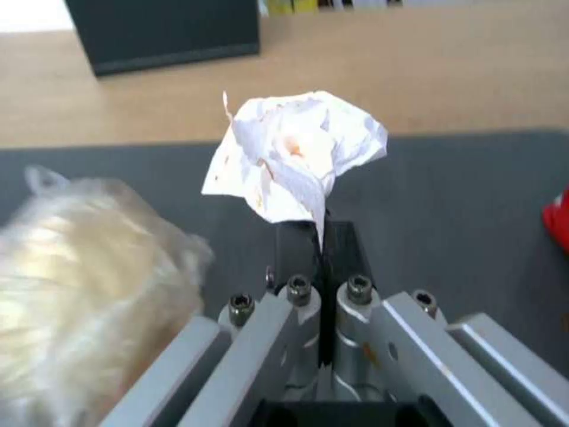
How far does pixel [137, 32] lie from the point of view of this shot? approx. 0.318 meters
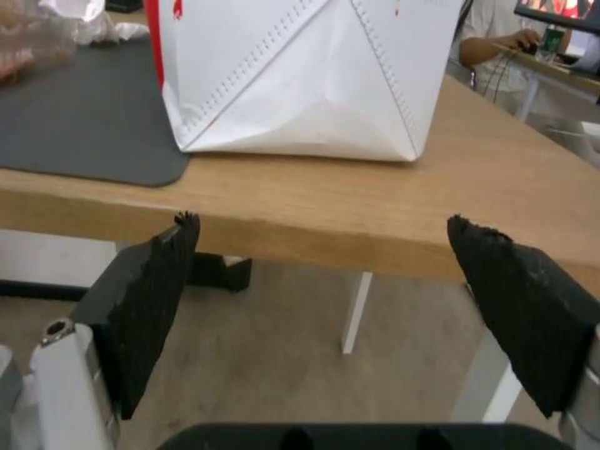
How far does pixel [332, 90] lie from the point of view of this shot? approx. 0.215 meters
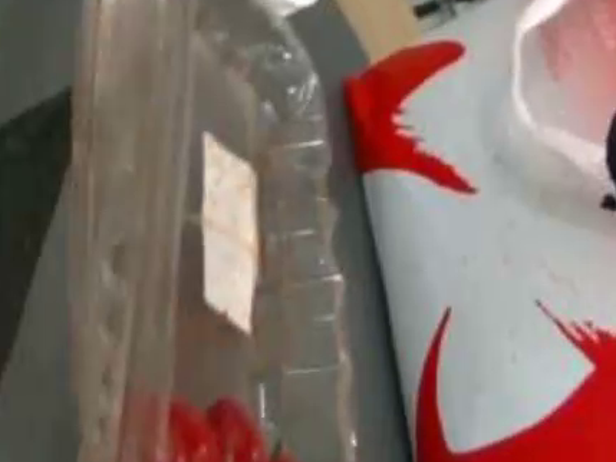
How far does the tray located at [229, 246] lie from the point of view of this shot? approx. 0.254 meters
